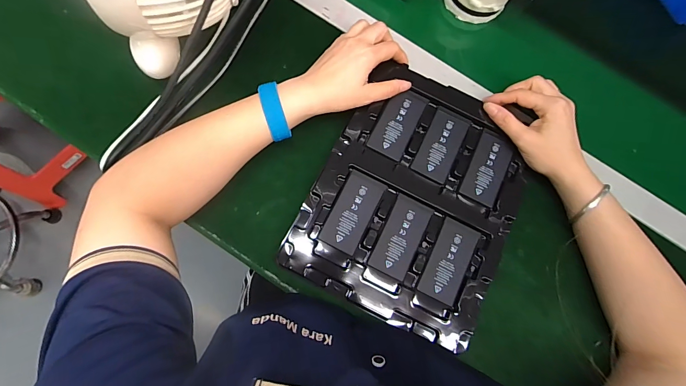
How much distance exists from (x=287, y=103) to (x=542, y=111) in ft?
0.904

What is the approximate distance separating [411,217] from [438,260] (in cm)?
5.5

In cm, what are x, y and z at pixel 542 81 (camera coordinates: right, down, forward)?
(23.2, -12.9, 38.1)

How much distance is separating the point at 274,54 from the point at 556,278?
0.425 metres

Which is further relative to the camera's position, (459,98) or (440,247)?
(459,98)

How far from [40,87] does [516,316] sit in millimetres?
587

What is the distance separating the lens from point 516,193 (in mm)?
382

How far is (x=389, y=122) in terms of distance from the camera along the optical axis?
1.267 feet

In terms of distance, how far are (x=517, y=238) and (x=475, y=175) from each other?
0.292ft

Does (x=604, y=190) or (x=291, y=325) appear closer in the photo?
(x=291, y=325)

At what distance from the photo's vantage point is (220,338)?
0.802 feet

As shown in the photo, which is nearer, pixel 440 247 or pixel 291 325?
pixel 291 325

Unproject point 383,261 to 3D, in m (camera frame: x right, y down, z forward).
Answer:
(0.044, 0.074, 0.355)

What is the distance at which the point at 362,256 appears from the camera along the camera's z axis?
35.5cm

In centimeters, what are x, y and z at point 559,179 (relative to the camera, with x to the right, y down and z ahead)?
(23.8, -1.5, 36.1)

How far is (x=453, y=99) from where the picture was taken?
397 mm

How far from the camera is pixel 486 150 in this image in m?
0.388

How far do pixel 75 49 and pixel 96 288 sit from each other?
0.305 m

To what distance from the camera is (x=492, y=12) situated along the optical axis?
16.32 inches

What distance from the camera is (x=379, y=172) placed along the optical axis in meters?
0.376

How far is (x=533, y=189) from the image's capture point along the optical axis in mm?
385
